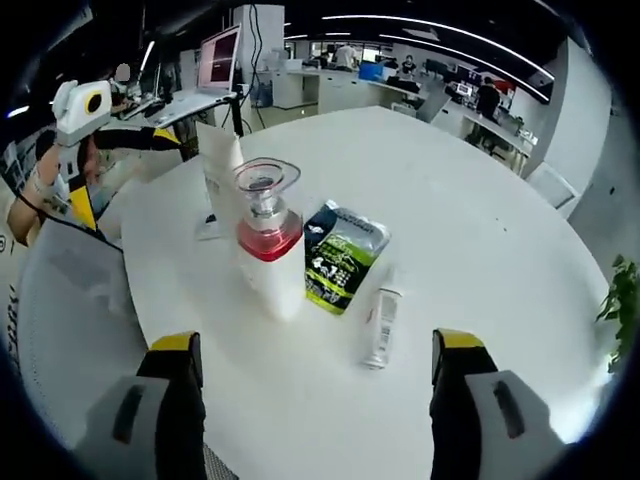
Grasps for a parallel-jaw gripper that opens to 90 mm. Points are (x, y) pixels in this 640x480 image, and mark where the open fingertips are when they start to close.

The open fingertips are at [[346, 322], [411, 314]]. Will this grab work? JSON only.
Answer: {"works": true}

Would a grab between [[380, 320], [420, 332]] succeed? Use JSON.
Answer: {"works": false, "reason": "finger_hits_object"}

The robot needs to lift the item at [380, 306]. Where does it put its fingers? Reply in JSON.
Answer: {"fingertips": [[359, 311], [400, 322]]}

